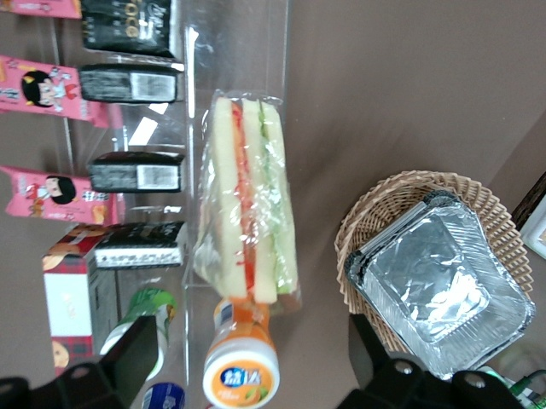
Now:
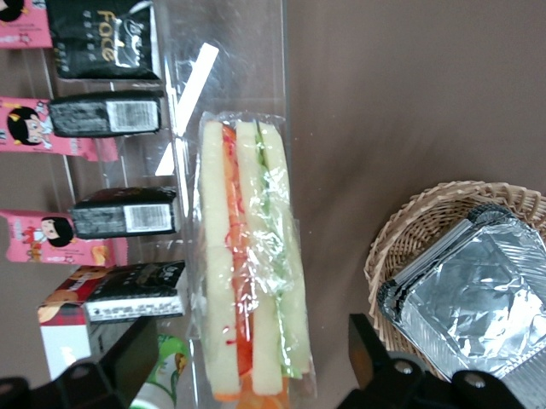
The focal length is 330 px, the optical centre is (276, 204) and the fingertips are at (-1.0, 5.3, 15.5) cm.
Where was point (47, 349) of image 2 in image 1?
[48, 295]
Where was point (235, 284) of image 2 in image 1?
[243, 223]
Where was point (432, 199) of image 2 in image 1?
[396, 183]
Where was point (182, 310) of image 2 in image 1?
[180, 261]
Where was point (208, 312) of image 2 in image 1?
[222, 242]
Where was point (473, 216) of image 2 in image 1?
[428, 199]
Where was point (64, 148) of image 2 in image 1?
[74, 113]
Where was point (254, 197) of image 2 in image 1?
[257, 160]
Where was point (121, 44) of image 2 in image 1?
[144, 24]
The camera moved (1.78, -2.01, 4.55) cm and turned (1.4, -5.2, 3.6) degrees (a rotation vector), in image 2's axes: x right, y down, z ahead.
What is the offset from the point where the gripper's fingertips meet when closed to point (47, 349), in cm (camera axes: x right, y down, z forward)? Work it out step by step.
Match in image 1: (48, 295)
Lens distortion: small
Corrected for the turn = (48, 295) rotated by (-1.4, 5.2, -3.6) degrees = (94, 311)
Shift in x = 94 - 47 = 47 px
Pixels from centre = 94 - 276 = -182 px
Depth = (focal length * move right - pixels from centre * move ahead) / shift = (330 * 1.78 - (-182) * 4.55) / 47 = (587.4 - (-828.1)) / 47 = 1415.5 / 47 = 30.1 cm
Right of the camera ~ -21.2 cm
Down from the camera ~ 13.5 cm
From the fingertips = (right, down, depth) - fingertips = (-21.2, 13.5, 30.1) - (-1.0, 5.3, 15.5) = (-20.2, 8.2, 14.6) cm
Between the fingers? no
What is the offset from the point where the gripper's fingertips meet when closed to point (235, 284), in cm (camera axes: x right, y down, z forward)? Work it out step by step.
Match in image 1: (243, 223)
Lens distortion: small
Corrected for the turn = (243, 223) rotated by (-1.4, 5.2, -3.6) degrees = (275, 232)
Shift in y = 232 - 284 = -52 px
Pixels from centre = 232 - 204 = 28 px
Depth = (focal length * move down - pixels from centre * move ahead) / shift = (330 * (-2.01) - 28 * 4.55) / (-52) = (-663.3 - 127.4) / (-52) = -790.7 / (-52) = 15.2 cm
Right of the camera = (x - centre x) * depth / focal length = (235 - 276) * 15.2 / 330 = -1.9 cm
Down from the camera = (y - centre y) * depth / focal length = (284 - 204) * 15.2 / 330 = 3.7 cm
From the fingertips = (right, down, depth) - fingertips = (-1.9, 3.7, 15.2) - (-1.0, 5.3, 15.5) = (-0.9, -1.6, -0.3) cm
Between the fingers? maybe
